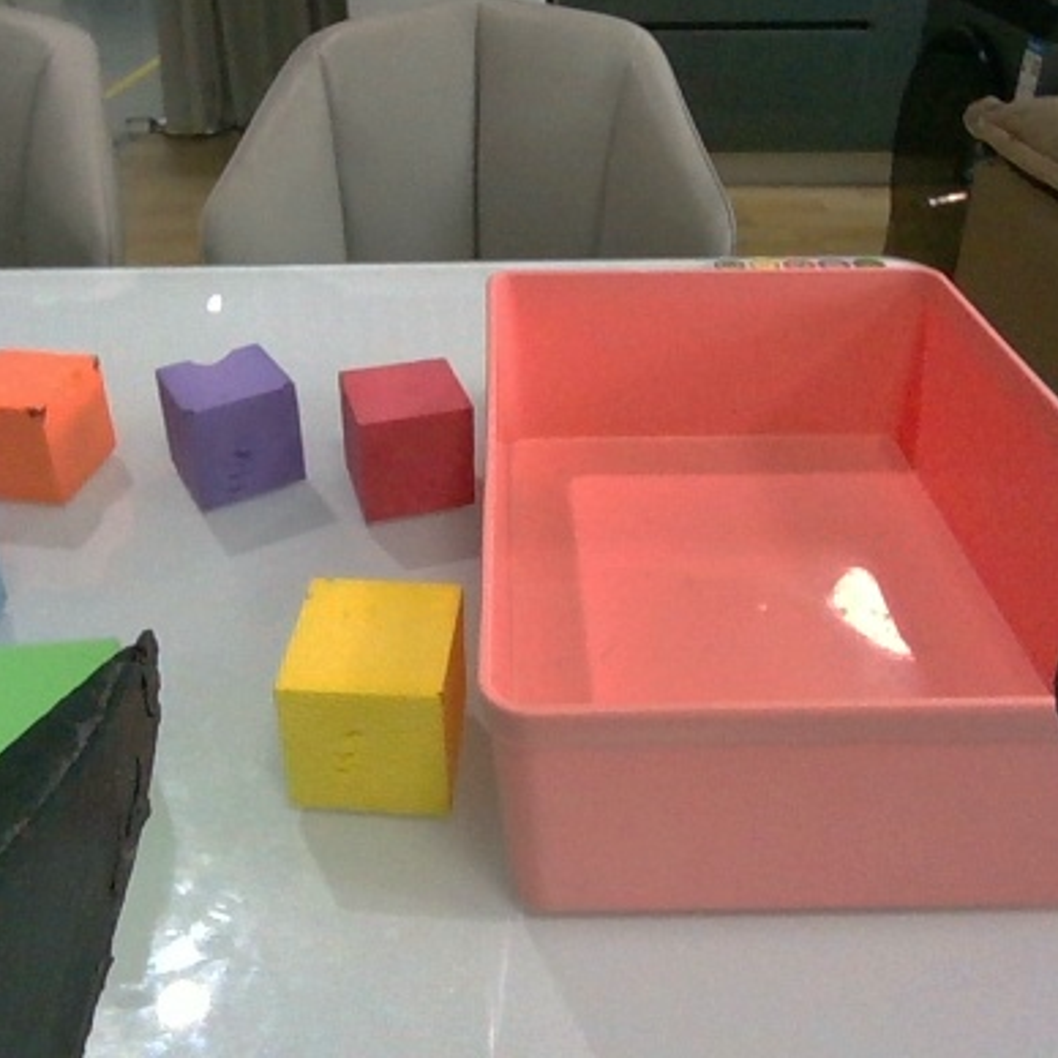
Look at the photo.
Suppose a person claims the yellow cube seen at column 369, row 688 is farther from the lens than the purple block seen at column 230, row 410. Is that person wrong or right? Wrong.
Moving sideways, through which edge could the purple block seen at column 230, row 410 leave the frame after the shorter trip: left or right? Left.
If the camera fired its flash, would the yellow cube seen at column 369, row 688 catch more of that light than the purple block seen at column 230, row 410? Yes.
